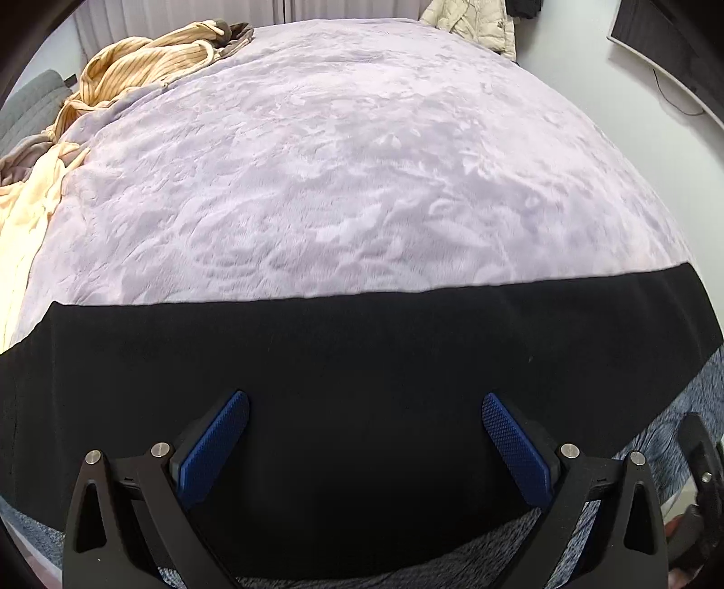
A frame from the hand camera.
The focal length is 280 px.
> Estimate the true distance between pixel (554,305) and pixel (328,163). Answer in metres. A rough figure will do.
Looks like 0.18 metres.
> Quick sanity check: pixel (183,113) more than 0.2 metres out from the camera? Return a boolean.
true
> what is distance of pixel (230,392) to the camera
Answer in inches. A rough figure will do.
Depth: 4 inches.
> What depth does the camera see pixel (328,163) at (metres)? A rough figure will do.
Pixel (328,163) sits about 0.18 metres away.
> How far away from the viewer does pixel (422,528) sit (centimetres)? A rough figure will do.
Somewhere near 8 centimetres.
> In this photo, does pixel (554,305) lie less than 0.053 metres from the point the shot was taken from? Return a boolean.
false
